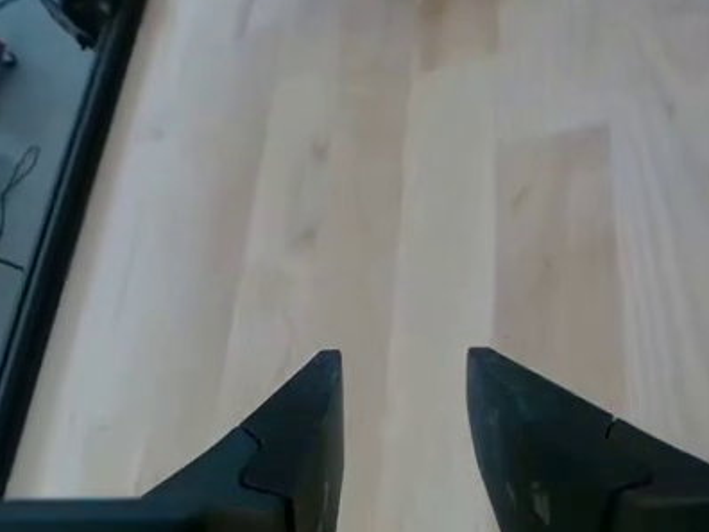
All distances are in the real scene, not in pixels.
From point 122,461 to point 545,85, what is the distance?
288mm

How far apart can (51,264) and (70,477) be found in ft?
0.48

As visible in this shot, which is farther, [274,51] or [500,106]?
[274,51]

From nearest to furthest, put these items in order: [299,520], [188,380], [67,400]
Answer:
[299,520], [188,380], [67,400]

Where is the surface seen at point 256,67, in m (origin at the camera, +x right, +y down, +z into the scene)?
(-0.064, -0.129, 0.376)

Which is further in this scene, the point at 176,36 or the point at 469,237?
the point at 176,36

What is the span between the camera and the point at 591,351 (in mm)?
214

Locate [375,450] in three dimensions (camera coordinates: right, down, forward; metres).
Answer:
(0.008, 0.077, 0.242)

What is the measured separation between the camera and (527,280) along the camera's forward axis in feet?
0.78

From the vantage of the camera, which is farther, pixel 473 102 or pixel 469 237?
pixel 473 102

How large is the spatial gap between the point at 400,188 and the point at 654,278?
0.12 meters

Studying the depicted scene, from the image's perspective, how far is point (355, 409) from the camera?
0.832 ft

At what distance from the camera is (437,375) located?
9.48 inches

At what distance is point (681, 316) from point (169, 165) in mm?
311

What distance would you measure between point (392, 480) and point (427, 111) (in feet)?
0.58

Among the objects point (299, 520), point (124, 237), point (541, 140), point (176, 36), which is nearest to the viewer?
point (299, 520)

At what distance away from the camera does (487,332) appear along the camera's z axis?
237mm

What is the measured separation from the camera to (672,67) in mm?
238

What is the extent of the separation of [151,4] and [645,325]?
45.2 cm

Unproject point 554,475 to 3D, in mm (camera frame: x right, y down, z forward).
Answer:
(24, 26, 71)

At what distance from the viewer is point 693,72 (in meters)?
0.23

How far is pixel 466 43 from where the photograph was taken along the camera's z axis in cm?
29.6

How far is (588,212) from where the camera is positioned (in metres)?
0.23
